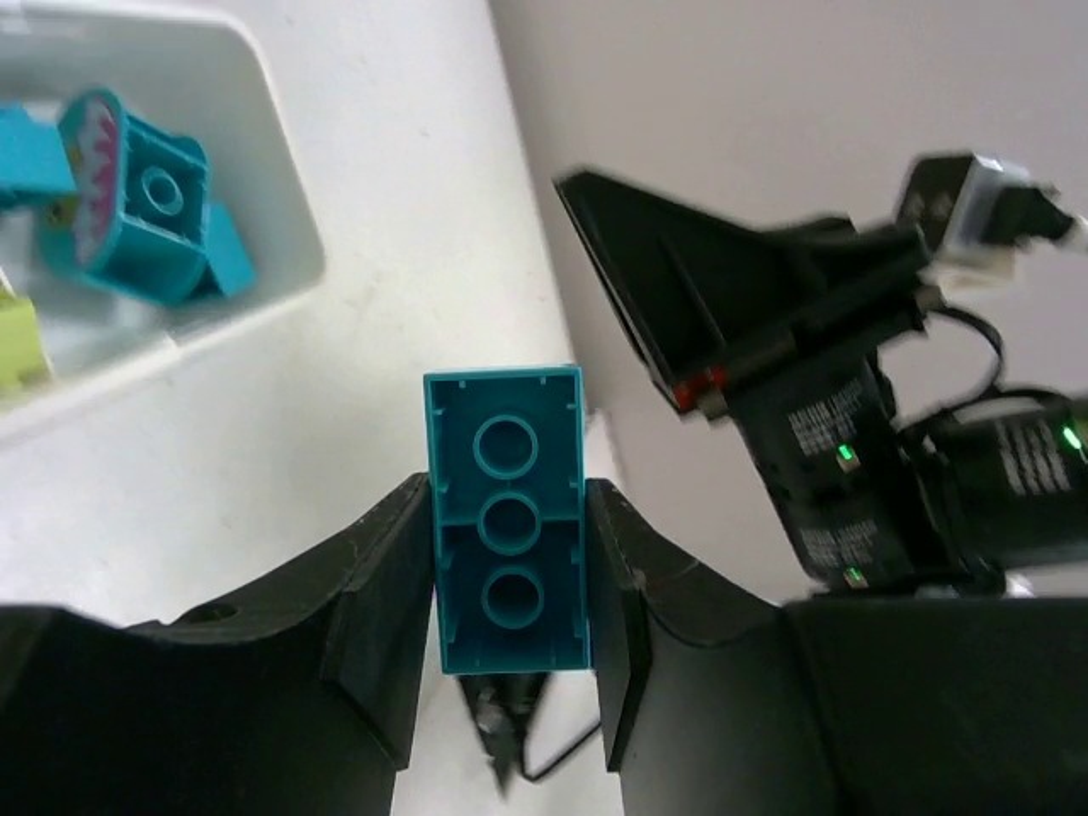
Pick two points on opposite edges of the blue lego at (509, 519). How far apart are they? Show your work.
Actual span ≈ 6.2 cm
Edges: (502, 369), (517, 671)
Span in pixels = √((517 − 502)² + (671 − 369)²) = 302 px
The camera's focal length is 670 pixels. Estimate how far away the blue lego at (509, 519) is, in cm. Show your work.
Distance = focal length × actual span / span in pixels = 670 × 6.2 / 302 = 13.8 cm
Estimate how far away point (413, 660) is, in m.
0.11
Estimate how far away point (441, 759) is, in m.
0.41
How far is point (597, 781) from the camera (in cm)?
64.6
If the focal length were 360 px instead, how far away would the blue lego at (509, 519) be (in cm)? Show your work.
Distance = focal length × actual span / span in pixels = 360 × 6.2 / 302 = 7.4 cm
